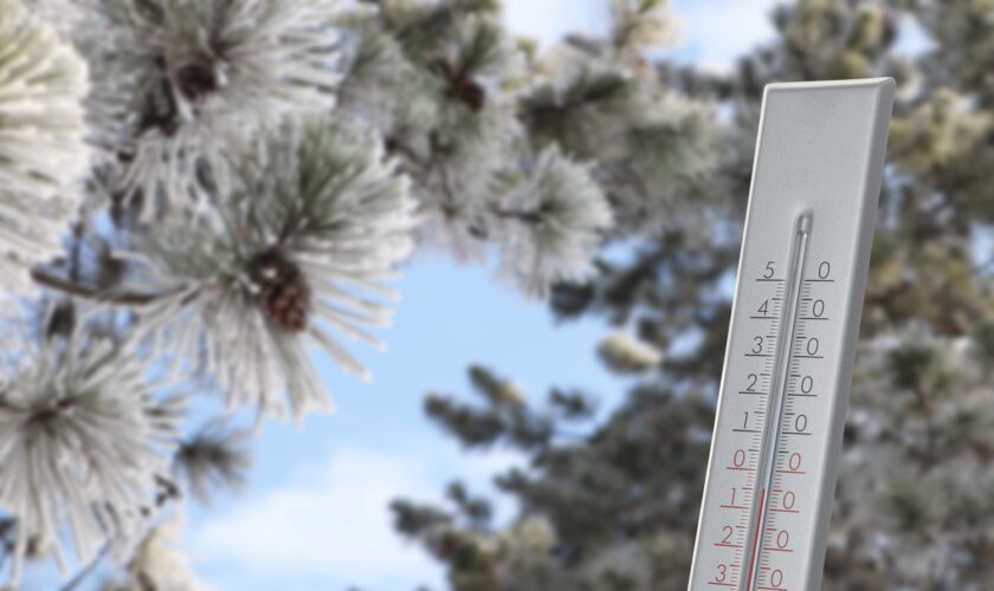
Looking at this photo, what's the depth of point 433,79? 1.328 m
how far past point 851,201 is the brown pine cone seen at 281,291, depth-wise 0.241 m
Please report the distance between the lens and point 295,145. 1.011 m
How long would a straight line from point 556,253 to the brown pine cone seen at 281,291 be? 0.398 m
Quick one: depth of point 556,253? 1.336 m
From point 433,79, how far is point 851,201? 0.637 m
